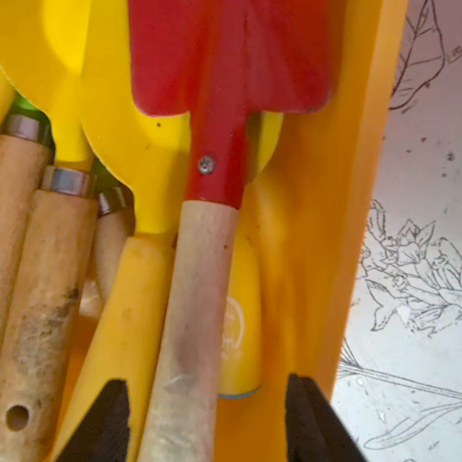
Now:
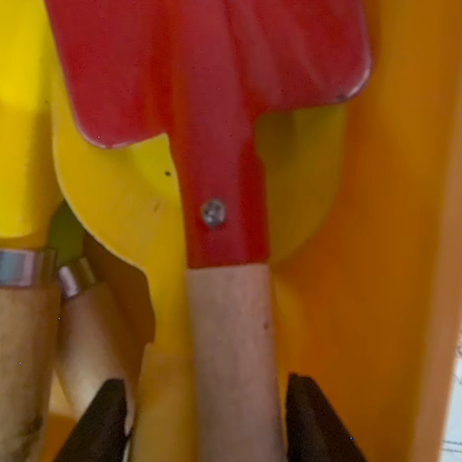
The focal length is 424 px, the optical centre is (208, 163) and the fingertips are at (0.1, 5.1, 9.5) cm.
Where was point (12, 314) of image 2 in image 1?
[66, 212]
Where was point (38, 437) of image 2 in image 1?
[75, 303]
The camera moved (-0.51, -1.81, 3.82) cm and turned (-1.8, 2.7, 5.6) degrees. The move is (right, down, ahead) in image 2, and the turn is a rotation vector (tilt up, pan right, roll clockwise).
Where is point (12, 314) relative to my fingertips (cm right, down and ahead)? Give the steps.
In image 1: (66, 212)
Lens distortion: small
Without the rotation = (66, 212) rotated by (1.8, -2.7, -5.6) degrees = (49, 214)
Disparity in y = 214 - 314 = -100 px
Pixels from centre = 214 - 163 = 51 px
Depth = (focal length × move down - pixels from centre × move ahead) / disparity = (424 × (-1.81) - 51 × 3.82) / (-100) = (-767.44 - 194.82) / (-100) = -962.26 / (-100) = 9.6 cm
Right of the camera ≈ -4.4 cm
Down from the camera ≈ 3.2 cm
From the fingertips = (right, down, depth) - fingertips = (-4.4, 3.2, 9.6) - (0.1, 5.1, 9.5) = (-4.5, -1.9, 0.1) cm
Is that point where the fingertips would close? maybe
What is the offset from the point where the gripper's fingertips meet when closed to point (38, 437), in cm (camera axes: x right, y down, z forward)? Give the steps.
In image 1: (75, 303)
Lens distortion: small
Without the rotation = (75, 303) rotated by (1.8, -2.7, -5.6) degrees = (68, 304)
Disparity in y = 304 - 437 = -133 px
Pixels from centre = 304 - 163 = 141 px
Depth = (focal length × move down - pixels from centre × move ahead) / disparity = (424 × (-1.81) - 141 × 3.82) / (-133) = (-767.44 - 538.62) / (-133) = -1306.06 / (-133) = 9.8 cm
Right of the camera ≈ -4.0 cm
Down from the camera ≈ 6.0 cm
From the fingertips = (right, down, depth) - fingertips = (-4.0, 6.0, 9.8) - (0.1, 5.1, 9.5) = (-4.1, 0.9, 0.3) cm
Is that point where the fingertips would close? maybe
